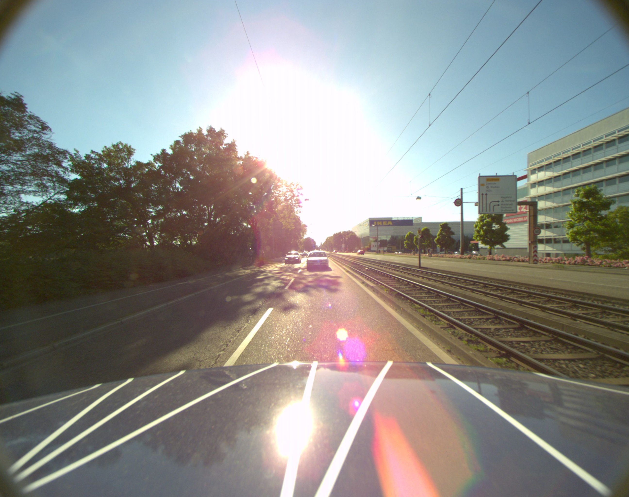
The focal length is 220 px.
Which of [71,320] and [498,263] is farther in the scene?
[498,263]

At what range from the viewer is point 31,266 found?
23.0ft

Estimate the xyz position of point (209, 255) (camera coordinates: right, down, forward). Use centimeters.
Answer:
(-867, 34, 1799)

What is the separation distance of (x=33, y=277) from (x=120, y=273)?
2701mm

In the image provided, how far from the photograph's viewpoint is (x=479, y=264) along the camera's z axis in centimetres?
2270

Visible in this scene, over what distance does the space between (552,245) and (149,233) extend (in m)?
73.9

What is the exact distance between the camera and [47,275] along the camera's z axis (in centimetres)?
689

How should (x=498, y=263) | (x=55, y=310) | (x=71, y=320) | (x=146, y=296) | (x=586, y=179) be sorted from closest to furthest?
1. (x=71, y=320)
2. (x=55, y=310)
3. (x=146, y=296)
4. (x=498, y=263)
5. (x=586, y=179)

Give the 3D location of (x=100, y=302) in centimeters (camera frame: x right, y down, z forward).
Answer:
(-731, 173, 750)

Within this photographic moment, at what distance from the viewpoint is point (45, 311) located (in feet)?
20.7

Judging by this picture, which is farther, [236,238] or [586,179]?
[586,179]

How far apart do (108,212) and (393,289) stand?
19.5 metres

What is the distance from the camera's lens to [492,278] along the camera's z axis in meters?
12.4

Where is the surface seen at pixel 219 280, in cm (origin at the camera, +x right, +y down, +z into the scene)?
(-551, 167, 1267)

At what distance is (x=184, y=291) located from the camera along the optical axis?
9.27 meters

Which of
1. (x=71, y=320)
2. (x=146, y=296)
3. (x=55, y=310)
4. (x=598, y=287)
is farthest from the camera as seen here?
(x=598, y=287)

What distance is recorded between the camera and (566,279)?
38.2 feet

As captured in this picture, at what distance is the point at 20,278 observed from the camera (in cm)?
620

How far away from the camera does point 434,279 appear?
12681 mm

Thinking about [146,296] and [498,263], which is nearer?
[146,296]

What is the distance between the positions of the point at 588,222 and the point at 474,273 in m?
13.2

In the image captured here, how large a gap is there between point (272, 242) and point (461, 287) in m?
50.3

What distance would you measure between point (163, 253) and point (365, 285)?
41.8 ft
